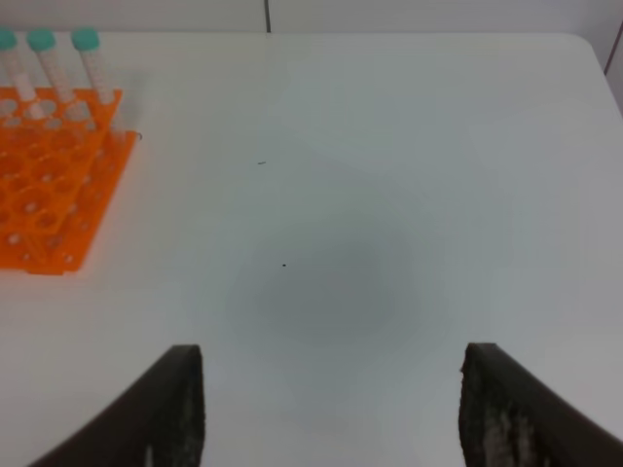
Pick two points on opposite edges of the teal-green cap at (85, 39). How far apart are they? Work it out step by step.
True size ≈ 2.0 cm
Opposite edges: (72, 39), (98, 39)
Size in pixels = 98 - 72 = 26 px
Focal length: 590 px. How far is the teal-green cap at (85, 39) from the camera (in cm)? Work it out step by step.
Depth = focal length * true size / size in pixels = 590 * 2.0 / 26 = 45.4 cm
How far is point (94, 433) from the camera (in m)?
0.085
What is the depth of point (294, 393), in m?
0.392
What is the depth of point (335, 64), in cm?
63.8
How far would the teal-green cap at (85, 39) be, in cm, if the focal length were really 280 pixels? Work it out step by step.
Depth = focal length * true size / size in pixels = 280 * 2.0 / 26 = 21.5 cm
